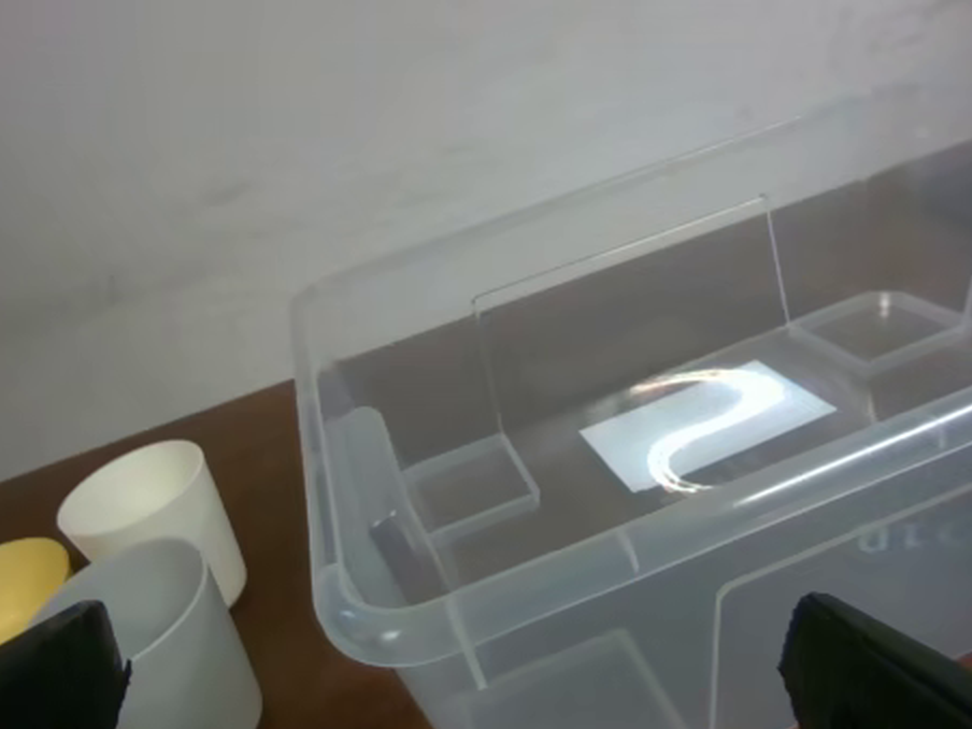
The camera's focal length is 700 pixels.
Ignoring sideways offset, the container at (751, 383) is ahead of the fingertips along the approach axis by 31cm.
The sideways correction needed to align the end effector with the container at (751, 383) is 18cm to the right.
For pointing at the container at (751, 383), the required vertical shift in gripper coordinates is down.
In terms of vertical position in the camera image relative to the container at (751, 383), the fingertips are further down.
